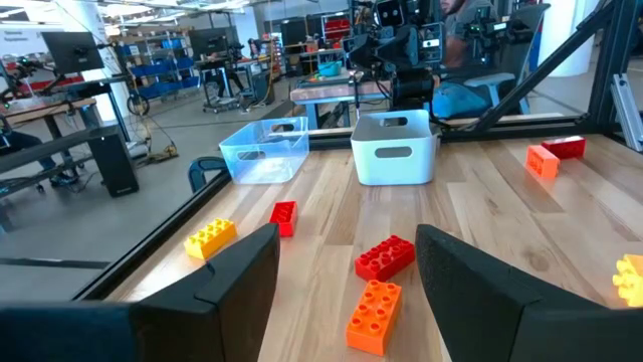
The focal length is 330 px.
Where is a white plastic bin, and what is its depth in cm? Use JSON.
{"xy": [394, 141], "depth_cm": 50.4}
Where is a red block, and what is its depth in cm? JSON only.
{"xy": [389, 256], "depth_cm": 33.7}
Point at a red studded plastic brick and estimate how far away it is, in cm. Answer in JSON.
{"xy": [566, 147], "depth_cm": 54.2}
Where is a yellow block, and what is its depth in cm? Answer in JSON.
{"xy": [213, 236], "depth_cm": 42.8}
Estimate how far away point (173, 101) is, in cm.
552.5
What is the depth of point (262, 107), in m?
5.042
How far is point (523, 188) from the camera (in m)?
0.478
